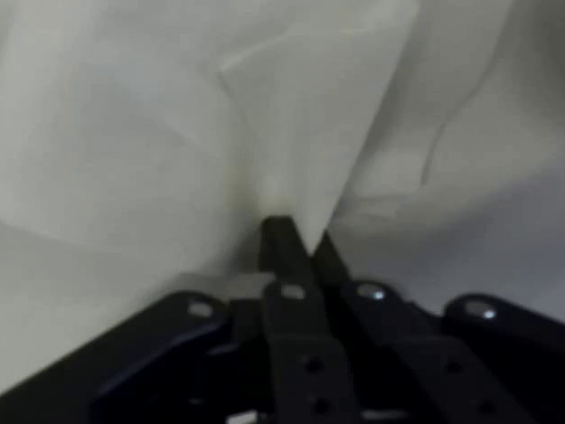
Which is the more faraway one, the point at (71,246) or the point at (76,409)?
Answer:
The point at (71,246).
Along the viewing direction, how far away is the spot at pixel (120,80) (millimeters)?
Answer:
135 mm.
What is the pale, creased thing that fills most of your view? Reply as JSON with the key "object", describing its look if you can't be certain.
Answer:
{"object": "thin white sheet-like material, possibly cloth, paper or plastic"}
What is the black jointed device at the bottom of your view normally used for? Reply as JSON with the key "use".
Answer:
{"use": "gripping and holding objects"}
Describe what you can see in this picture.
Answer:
My black gripper, with several shiny round fasteners, reaches up from the bottom of the view. Its tips are at a fold in a pale, wrinkled sheet of material that fills most of the rest of the picture. The image is blurry, so I can't tell for sure whether the material is cloth, paper or plastic.
